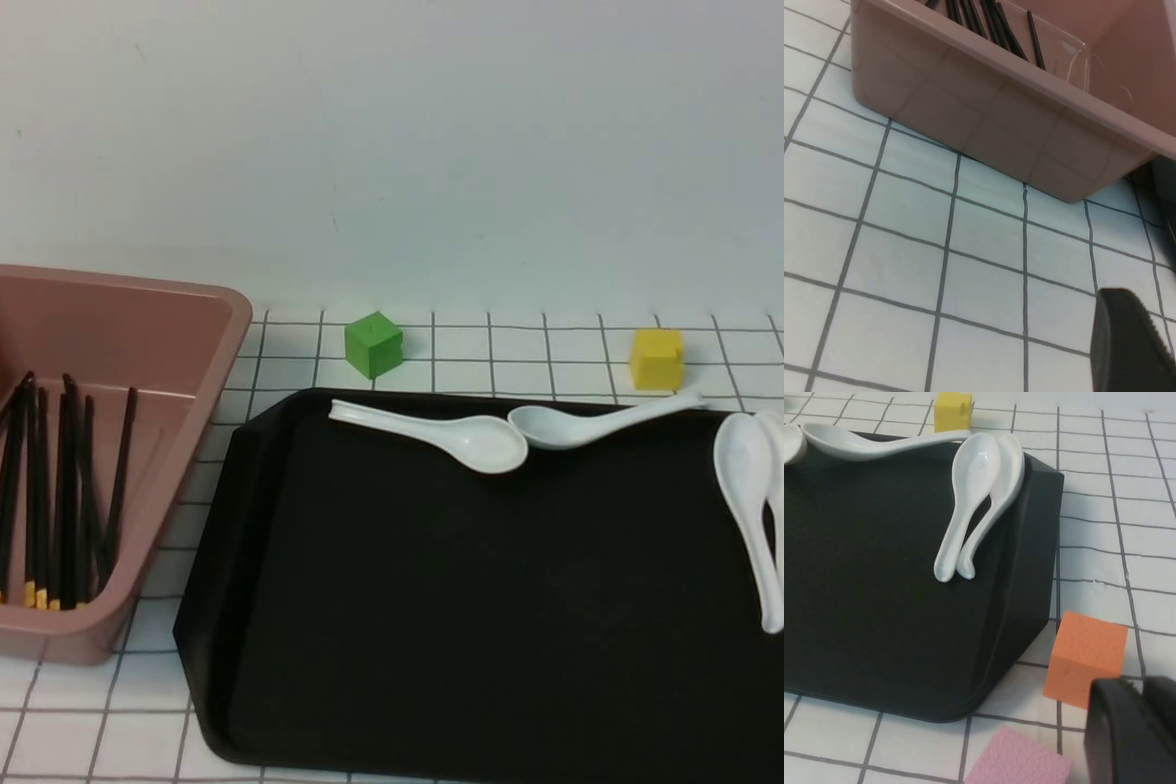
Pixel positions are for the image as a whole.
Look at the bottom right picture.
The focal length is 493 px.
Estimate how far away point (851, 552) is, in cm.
37.8
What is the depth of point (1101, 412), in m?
0.565
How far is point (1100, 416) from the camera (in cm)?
55.8
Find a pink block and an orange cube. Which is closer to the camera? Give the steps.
Pink block: at (1017, 759), depth: about 21.8 cm
Orange cube: at (1083, 655), depth: about 26.2 cm
Compare the depths: 21.8 < 26.2
Closer to the camera: pink block
